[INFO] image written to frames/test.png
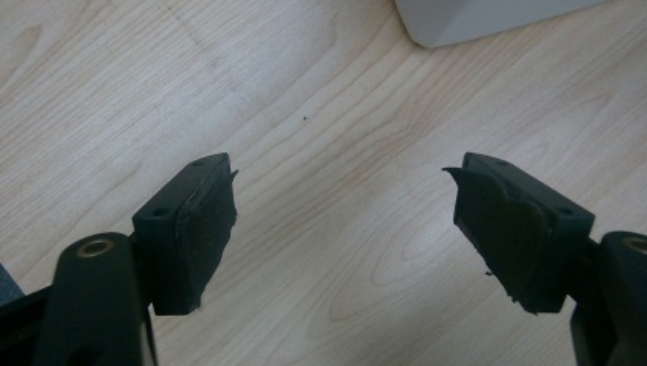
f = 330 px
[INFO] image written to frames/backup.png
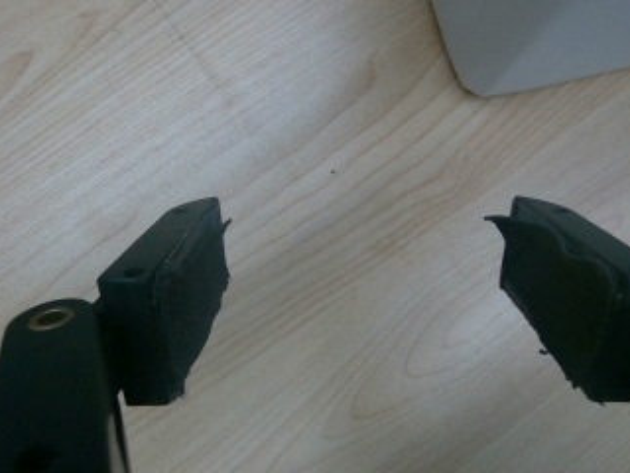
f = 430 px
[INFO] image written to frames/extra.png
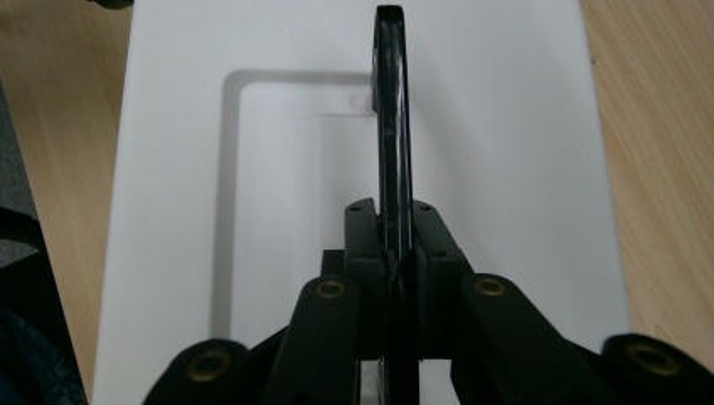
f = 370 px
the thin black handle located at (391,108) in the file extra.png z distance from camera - 4 in
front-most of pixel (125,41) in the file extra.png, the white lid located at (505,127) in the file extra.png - The white lid located at (505,127) in the file extra.png
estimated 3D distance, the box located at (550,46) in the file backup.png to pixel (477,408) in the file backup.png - 6 in
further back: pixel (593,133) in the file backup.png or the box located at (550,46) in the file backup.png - Pixel (593,133) in the file backup.png
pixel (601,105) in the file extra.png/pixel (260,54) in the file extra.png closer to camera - Pixel (260,54) in the file extra.png
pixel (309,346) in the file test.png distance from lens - 7 in
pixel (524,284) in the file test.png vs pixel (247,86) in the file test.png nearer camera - Pixel (524,284) in the file test.png
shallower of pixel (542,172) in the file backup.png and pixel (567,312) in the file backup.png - Pixel (567,312) in the file backup.png
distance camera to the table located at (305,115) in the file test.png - 7 in
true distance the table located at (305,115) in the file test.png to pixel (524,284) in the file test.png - 5 in
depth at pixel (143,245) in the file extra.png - 6 in
